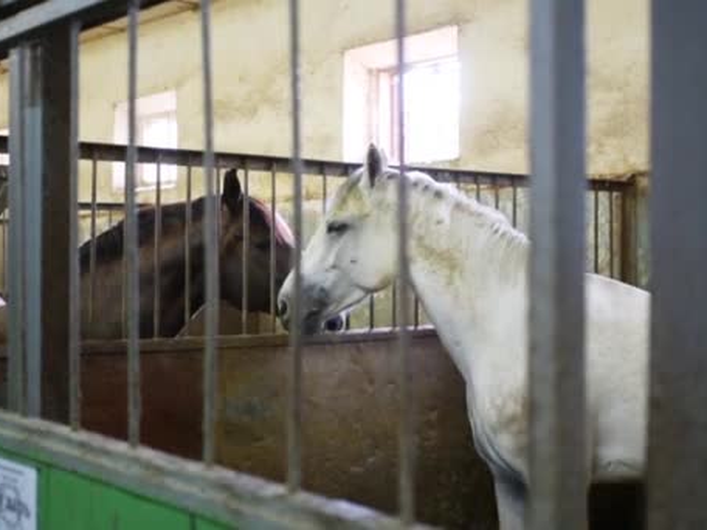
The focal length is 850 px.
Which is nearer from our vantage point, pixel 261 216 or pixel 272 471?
pixel 272 471

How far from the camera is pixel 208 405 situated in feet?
3.19

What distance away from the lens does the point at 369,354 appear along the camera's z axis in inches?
108

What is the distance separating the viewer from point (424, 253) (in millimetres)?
2208

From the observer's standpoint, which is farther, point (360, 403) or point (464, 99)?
point (464, 99)

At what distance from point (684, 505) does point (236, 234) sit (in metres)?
2.68

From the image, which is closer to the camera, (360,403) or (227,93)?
(360,403)

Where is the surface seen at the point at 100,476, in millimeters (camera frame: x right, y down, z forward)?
(-325, 271, 1085)

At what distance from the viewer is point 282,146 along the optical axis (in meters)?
5.26

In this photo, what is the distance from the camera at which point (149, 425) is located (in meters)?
2.33

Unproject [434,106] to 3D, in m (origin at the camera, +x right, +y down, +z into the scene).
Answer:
(0.44, -0.87, 4.63)

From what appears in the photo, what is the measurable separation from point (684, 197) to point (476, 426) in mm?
1557

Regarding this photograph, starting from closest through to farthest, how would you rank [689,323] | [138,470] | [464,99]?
[689,323], [138,470], [464,99]

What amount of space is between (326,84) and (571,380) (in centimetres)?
460

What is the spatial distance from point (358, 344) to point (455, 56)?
7.59 ft

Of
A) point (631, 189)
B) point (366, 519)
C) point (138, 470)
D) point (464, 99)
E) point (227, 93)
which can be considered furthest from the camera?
point (227, 93)

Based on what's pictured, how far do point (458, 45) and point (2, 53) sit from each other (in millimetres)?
3301

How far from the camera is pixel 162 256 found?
3.00 meters

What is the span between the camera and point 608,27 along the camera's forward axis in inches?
148

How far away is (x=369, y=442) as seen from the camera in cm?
273

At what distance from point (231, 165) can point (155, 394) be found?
0.76 metres

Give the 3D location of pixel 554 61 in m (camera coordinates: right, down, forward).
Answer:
(0.15, -0.15, 0.64)

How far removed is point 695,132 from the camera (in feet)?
1.88
